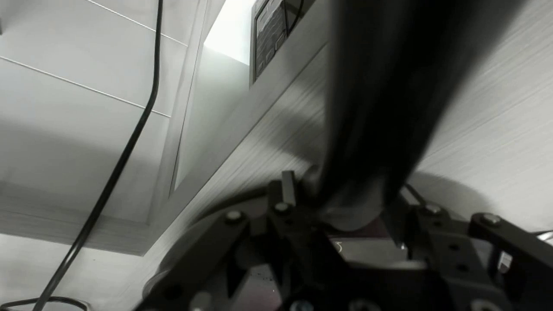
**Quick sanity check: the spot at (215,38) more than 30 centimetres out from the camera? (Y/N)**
Y

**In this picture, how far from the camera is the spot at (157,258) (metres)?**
about 0.348 metres

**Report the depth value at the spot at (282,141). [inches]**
about 7.4 inches

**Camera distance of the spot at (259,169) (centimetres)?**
about 21.5 centimetres

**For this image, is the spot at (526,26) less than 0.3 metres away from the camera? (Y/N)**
Y

